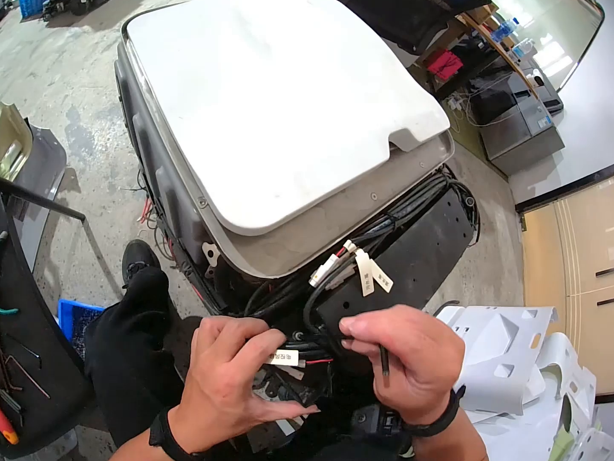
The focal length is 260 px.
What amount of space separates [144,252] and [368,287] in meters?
0.66

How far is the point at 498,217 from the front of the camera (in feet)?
5.36

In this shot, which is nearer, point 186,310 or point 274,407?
point 274,407

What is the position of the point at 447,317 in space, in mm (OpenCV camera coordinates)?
(589, 362, 947)

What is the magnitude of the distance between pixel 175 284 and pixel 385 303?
65.0 cm

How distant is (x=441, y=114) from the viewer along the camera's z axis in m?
0.32

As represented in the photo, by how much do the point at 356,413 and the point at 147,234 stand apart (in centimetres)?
73.1

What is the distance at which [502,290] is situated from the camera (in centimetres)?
139.8

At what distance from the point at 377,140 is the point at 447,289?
3.850 feet

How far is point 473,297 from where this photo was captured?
120.0 cm

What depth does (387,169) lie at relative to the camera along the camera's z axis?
29.5 centimetres

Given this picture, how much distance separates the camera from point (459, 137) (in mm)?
1690

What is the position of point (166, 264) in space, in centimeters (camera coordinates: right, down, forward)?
(-41.2, 9.7, 68.9)

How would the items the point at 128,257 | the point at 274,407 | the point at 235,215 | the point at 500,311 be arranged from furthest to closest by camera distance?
the point at 500,311, the point at 128,257, the point at 274,407, the point at 235,215

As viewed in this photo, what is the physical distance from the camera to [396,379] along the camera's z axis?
148 millimetres

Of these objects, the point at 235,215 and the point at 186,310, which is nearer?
the point at 235,215

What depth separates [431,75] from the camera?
5.857ft

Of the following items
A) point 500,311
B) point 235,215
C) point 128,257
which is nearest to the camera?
point 235,215

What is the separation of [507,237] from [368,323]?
7.125 feet

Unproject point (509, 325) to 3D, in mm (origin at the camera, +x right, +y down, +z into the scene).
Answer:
(709, 325, 673)

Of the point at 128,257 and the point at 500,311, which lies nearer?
the point at 128,257

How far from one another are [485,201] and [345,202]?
6.329 ft

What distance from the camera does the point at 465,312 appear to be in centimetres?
89.3
